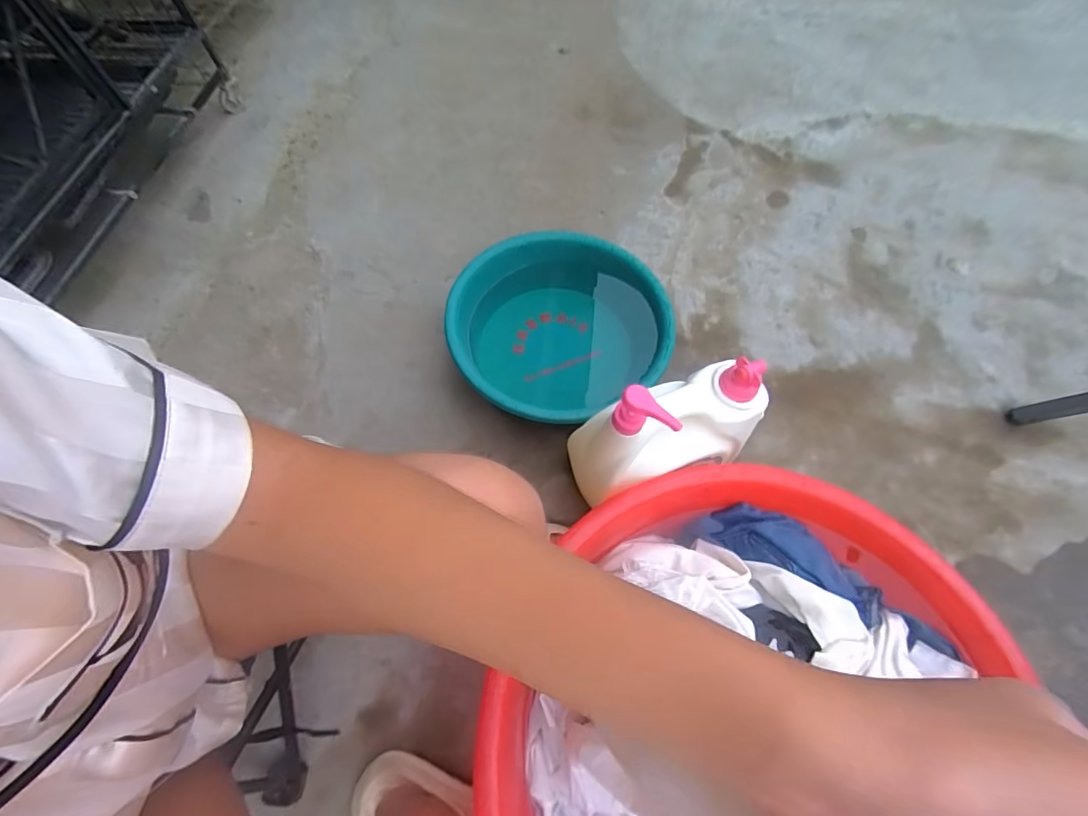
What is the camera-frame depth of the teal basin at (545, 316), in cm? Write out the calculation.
Edges: (444, 327), (676, 327)
Actual size across the view ≈ 39.7 cm
Size in the image = 676 − 444 = 232 px
Focal length ≈ 470 px
Distance from the camera = focal length × actual size / size in the image = 470 × 39.7 / 232 = 80.4 cm
